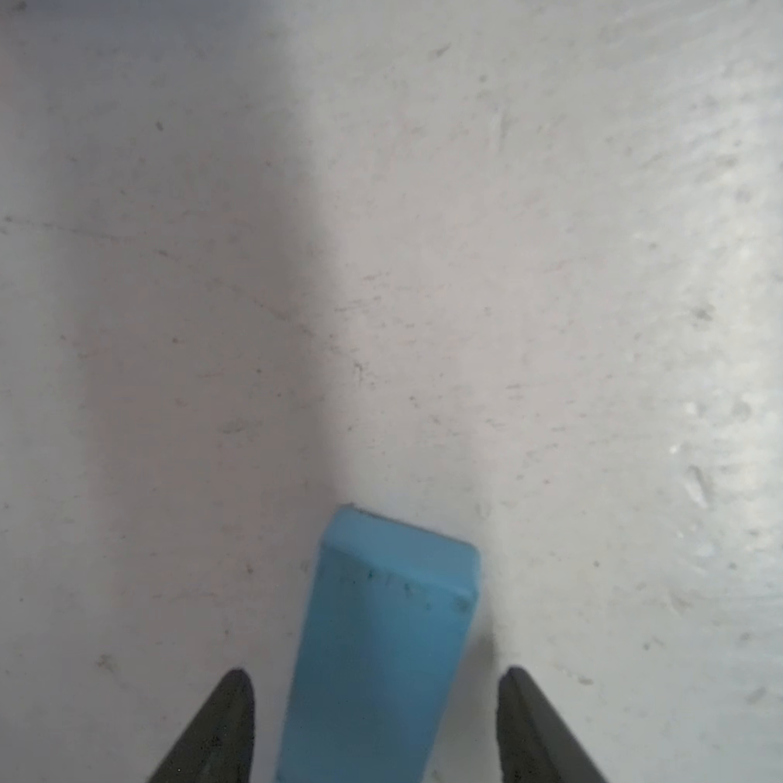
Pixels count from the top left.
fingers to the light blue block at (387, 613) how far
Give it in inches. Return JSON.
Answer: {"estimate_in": 0.7}
